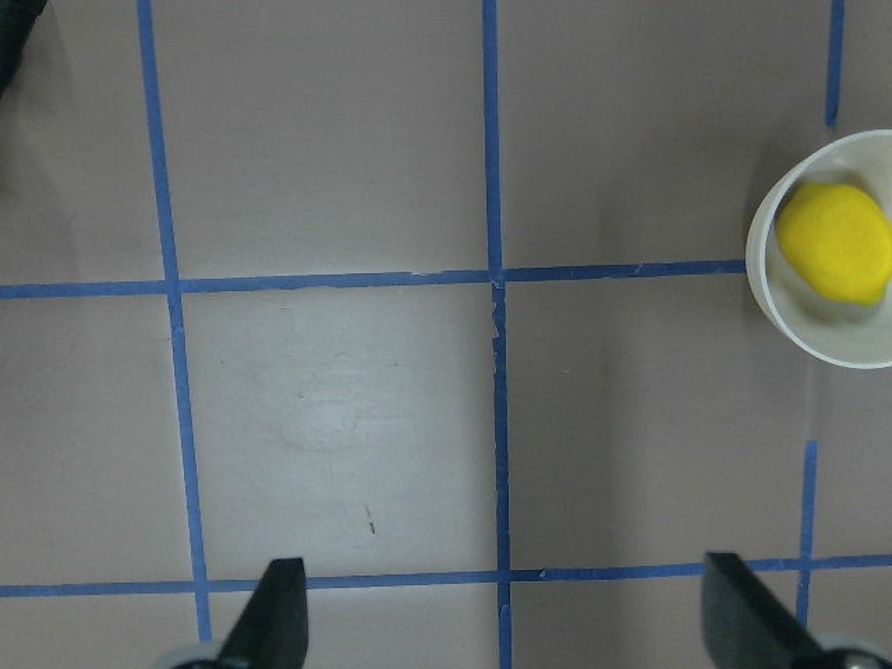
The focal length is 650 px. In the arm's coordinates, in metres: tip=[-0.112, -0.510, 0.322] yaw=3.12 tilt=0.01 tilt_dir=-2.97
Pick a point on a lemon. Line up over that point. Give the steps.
Lemon: pixel (836, 241)
Going straight down, the gripper lands at: (463, 365)
Error right in the image ~ 0.244 m
Error up in the image ~ 0.085 m
Image right, in the arm's axes = (cos(yaw), sin(yaw)) = (cos(3.12), sin(3.12)) = (-1.000, 0.022)
Image up, in the arm's axes = (-sin(yaw), cos(yaw)) = (-0.022, -1.000)
Move = error right * image right + error up * image up = 0.244 * (-1.000, 0.022) + 0.085 * (-0.022, -1.000) = (-0.246, -0.080) m
New position = tip + move = (-0.112, -0.510) + (-0.246, -0.080) = (-0.358, -0.590) m
Distance to move = sqrt((-0.246)**2 + (-0.080)**2) = 0.259 m
Lined up before the move (within 0.02 m)? 0.259 >= 0.02, so no
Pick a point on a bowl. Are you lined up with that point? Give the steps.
Bowl: pixel (836, 346)
Going straight down, the gripper lands at: (463, 365)
Error right in the image ~ 0.261 m
Error up in the image ~ 0.014 m
Image right, in the arm's axes = (cos(yaw), sin(yaw)) = (cos(3.12), sin(3.12)) = (-1.000, 0.022)
Image up, in the arm's axes = (-sin(yaw), cos(yaw)) = (-0.022, -1.000)
Move = error right * image right + error up * image up = 0.261 * (-1.000, 0.022) + 0.014 * (-0.022, -1.000) = (-0.261, -0.008) m
New position = tip + move = (-0.112, -0.510) + (-0.261, -0.008) = (-0.373, -0.518) m
Distance to move = sqrt((-0.261)**2 + (-0.008)**2) = 0.261 m
Lined up (within 0.02 m)? 0.261 >= 0.02, so no
